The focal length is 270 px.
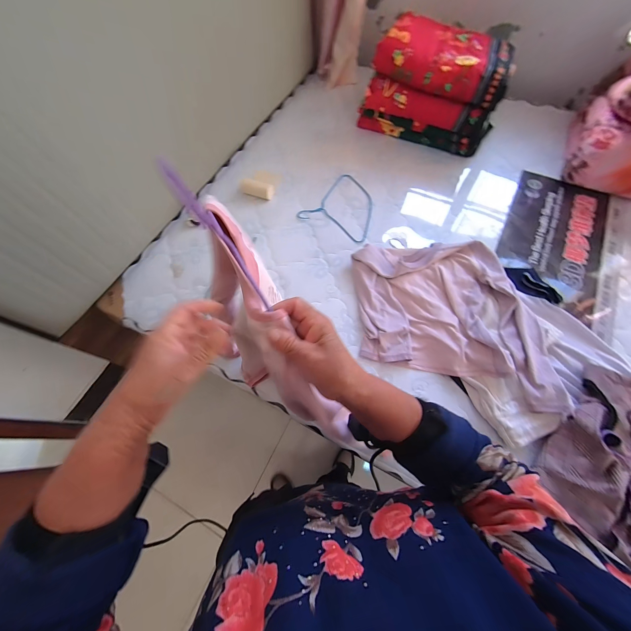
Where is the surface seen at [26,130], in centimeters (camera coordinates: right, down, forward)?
(-68.8, -44.0, 63.3)

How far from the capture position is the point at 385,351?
31.10 inches

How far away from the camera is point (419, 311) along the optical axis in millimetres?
827

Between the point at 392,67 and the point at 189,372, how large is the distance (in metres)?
1.28

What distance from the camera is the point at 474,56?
0.92 meters

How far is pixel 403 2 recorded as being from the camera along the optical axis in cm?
119.1

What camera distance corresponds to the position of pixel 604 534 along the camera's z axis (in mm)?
579

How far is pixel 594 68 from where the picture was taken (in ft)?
3.36

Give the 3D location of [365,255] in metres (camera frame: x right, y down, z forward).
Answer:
(0.169, -0.203, 0.892)

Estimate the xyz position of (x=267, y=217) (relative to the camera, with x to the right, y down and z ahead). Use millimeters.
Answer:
(-186, -380, 1037)

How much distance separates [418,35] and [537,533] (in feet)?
4.64

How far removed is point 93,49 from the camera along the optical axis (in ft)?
2.27

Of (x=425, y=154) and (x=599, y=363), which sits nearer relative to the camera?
(x=599, y=363)

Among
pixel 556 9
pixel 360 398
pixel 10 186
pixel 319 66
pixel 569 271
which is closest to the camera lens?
pixel 360 398

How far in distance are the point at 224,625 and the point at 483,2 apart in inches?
74.49

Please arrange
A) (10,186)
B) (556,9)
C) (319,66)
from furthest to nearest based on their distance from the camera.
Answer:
1. (319,66)
2. (556,9)
3. (10,186)

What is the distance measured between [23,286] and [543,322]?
56.75 inches

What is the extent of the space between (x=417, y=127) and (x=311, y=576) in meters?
1.38

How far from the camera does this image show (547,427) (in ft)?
2.19

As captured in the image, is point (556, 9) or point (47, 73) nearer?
point (47, 73)

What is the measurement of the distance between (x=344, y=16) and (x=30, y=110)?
124.7 centimetres

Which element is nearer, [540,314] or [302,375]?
[302,375]

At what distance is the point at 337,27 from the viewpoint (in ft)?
3.92
